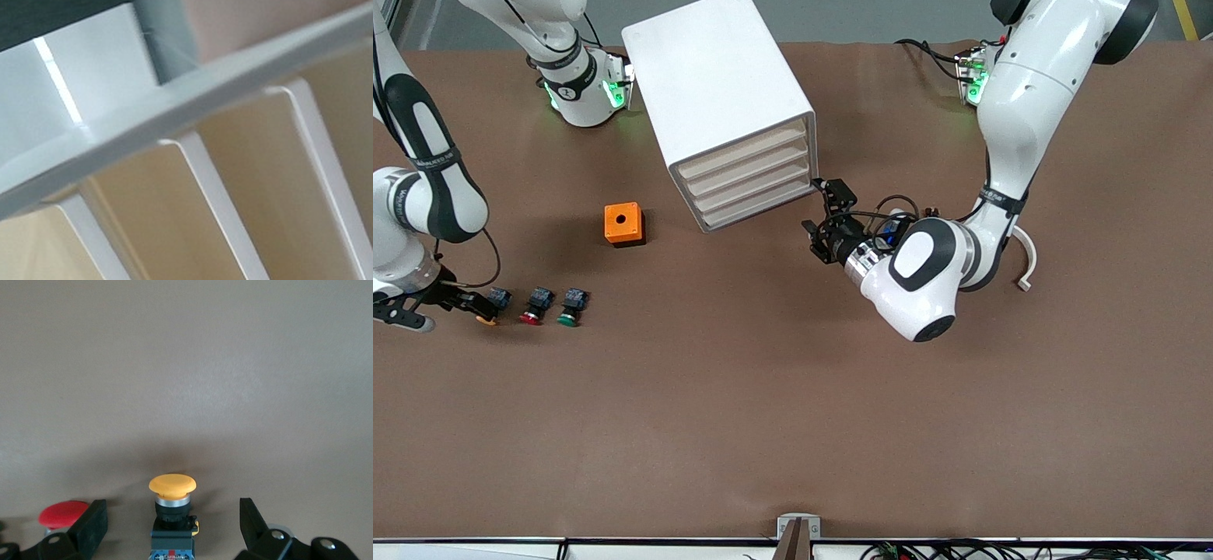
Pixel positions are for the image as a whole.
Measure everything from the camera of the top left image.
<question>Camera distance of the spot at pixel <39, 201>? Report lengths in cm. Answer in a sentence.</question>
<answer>The estimated depth of the spot at pixel <39, 201> from the camera is 25.3 cm.</answer>
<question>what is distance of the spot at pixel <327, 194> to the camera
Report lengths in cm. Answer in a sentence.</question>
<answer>The spot at pixel <327, 194> appears at a camera distance of 29.0 cm.</answer>
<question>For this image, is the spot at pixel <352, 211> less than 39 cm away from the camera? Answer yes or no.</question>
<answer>yes</answer>
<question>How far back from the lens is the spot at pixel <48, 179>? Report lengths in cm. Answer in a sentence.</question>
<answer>From where the picture was taken, the spot at pixel <48, 179> is about 25.2 cm away.</answer>
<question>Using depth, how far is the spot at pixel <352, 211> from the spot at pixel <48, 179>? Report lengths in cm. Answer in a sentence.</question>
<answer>A straight line from the spot at pixel <352, 211> to the spot at pixel <48, 179> would be 16.8 cm long.</answer>
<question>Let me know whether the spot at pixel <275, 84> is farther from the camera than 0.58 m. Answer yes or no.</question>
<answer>no</answer>
